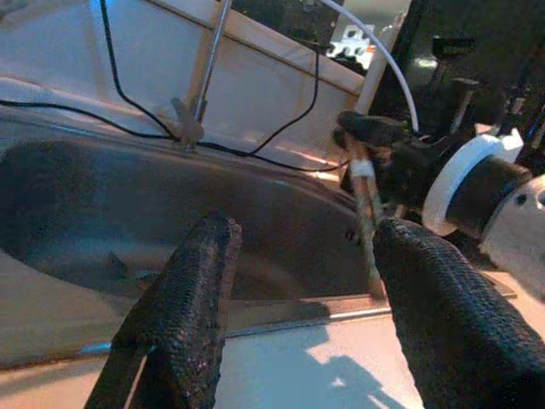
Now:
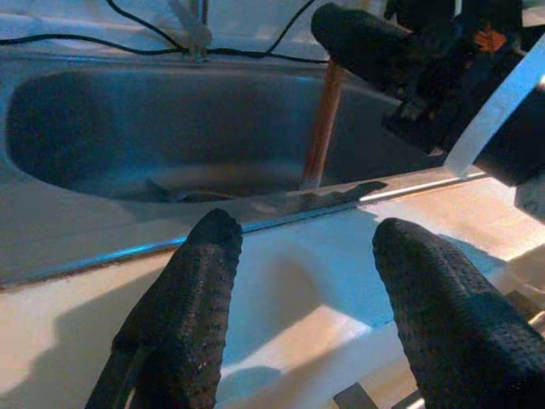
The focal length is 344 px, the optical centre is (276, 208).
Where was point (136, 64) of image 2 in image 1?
[129, 143]
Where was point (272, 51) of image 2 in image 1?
[256, 153]
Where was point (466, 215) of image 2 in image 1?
hidden
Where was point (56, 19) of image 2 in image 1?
[65, 93]
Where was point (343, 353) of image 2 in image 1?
out of view
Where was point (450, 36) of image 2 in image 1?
moved
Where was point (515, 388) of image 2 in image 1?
on the gripper
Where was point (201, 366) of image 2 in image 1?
on the gripper
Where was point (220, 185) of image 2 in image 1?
hidden
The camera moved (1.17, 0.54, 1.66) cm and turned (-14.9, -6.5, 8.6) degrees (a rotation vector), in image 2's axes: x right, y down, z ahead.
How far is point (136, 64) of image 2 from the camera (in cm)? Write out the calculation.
Same point in image 1: (129, 143)
Lens distortion: small
Without the rotation = (129, 143) rotated by (14.9, 6.5, -8.6) degrees = (149, 70)
Disparity in x = 149 - 136 = 13 px
Pixels from centre = 149 - 276 = -127 px
Depth = (focal length × move right - pixels from centre × move ahead) / disparity = (344 × 1.17 - (-127) × 1.66) / 13 = (402.48 - (-210.82)) / 13 = 613.3 / 13 = 47.2 cm
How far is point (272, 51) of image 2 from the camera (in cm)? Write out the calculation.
Same point in image 1: (256, 153)
Lens distortion: small
Without the rotation = (256, 153) rotated by (14.9, 6.5, -8.6) degrees = (279, 56)
Disparity in x = 279 - 272 = 7 px, too small to triangulate
Depth by eye ≈ 62.4 cm
